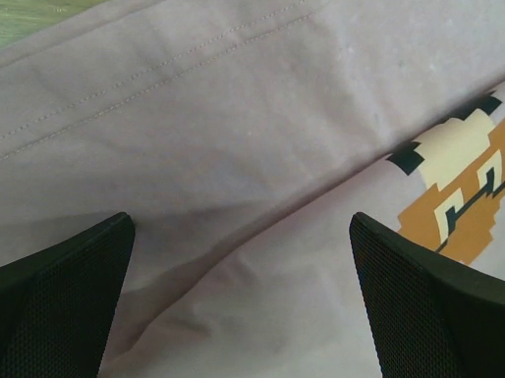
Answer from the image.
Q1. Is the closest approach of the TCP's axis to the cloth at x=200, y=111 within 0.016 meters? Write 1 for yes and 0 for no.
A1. 0

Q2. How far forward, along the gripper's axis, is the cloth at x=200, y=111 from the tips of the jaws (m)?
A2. Approximately 0.038 meters

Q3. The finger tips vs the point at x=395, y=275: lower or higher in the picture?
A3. Higher

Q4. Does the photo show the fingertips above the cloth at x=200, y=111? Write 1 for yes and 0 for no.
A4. 0

